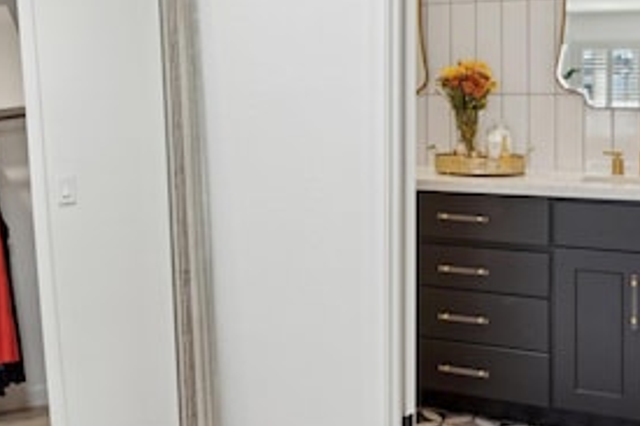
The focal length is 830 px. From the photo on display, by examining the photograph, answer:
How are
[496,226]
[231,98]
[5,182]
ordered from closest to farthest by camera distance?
[5,182] < [231,98] < [496,226]

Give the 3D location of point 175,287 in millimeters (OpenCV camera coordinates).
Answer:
(-391, 195, 2255)

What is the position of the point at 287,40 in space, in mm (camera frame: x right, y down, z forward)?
(-88, -466, 2197)

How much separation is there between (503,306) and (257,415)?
129 cm

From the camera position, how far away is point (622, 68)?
352cm

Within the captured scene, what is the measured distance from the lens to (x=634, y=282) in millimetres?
3072

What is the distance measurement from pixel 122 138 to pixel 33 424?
0.72 m

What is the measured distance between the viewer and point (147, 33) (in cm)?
217

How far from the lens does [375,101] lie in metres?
2.11

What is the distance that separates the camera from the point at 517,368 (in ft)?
10.9

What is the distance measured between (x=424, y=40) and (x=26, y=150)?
7.59ft

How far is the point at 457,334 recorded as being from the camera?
11.1 feet

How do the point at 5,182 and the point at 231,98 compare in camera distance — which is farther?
the point at 231,98

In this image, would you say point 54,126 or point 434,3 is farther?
point 434,3

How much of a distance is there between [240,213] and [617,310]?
1544 millimetres

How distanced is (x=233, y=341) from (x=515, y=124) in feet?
6.22

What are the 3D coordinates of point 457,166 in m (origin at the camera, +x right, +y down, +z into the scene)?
(0.57, -0.20, 3.54)

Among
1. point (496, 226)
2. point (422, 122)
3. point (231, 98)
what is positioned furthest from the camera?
point (422, 122)

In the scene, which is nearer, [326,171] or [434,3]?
[326,171]

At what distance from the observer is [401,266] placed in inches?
88.6

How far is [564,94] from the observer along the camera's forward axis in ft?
11.9

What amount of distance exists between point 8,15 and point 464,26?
235cm

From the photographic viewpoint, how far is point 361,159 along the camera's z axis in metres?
2.14
